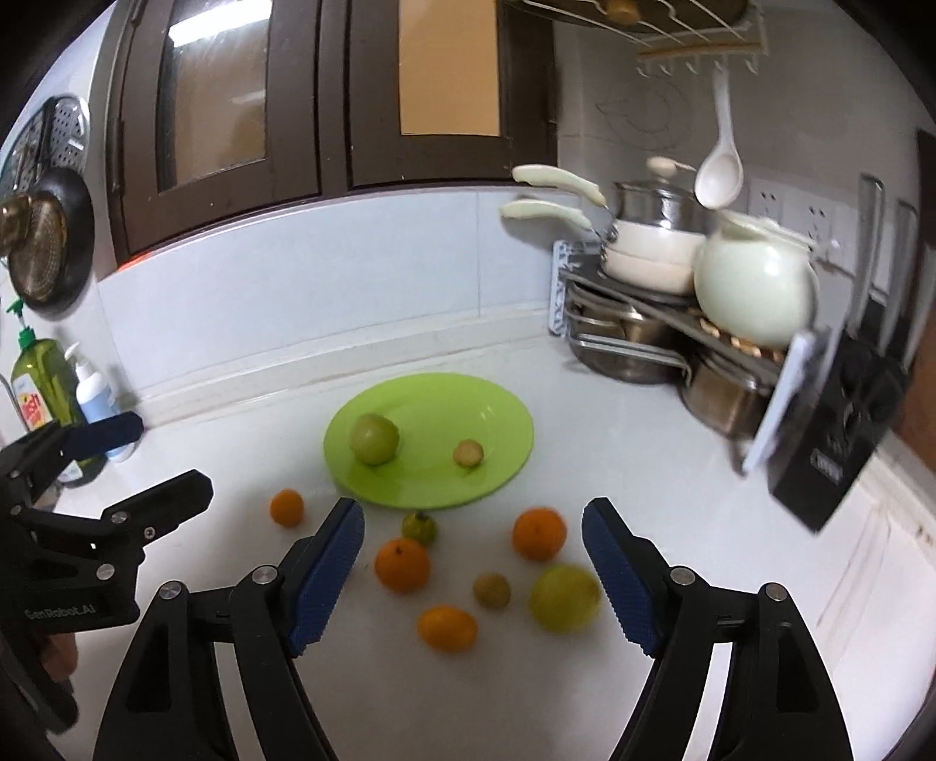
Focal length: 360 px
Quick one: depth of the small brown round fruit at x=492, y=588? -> 22.1 cm
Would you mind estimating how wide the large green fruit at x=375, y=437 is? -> 4.7 cm
